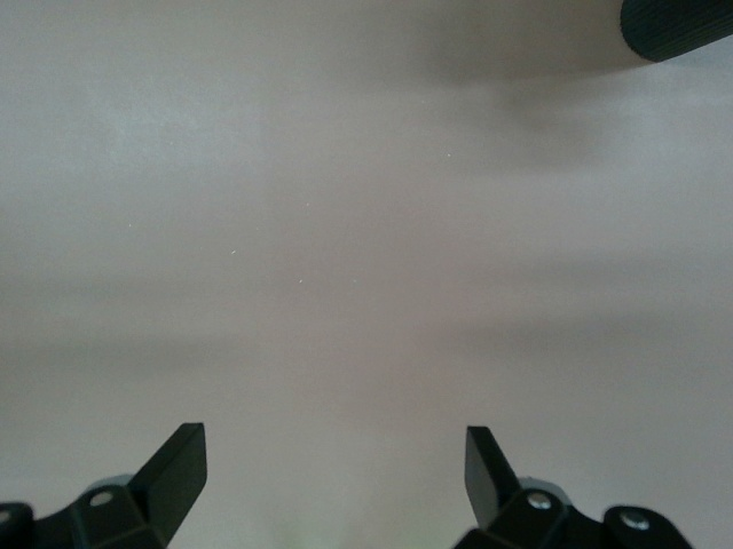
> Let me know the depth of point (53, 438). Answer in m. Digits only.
0.613
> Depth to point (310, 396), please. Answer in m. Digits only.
0.591
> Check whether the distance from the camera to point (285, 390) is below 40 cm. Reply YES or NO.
NO
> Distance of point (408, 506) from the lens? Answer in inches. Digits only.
24.7
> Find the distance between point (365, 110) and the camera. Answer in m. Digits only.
0.509
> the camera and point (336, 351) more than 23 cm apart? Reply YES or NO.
YES
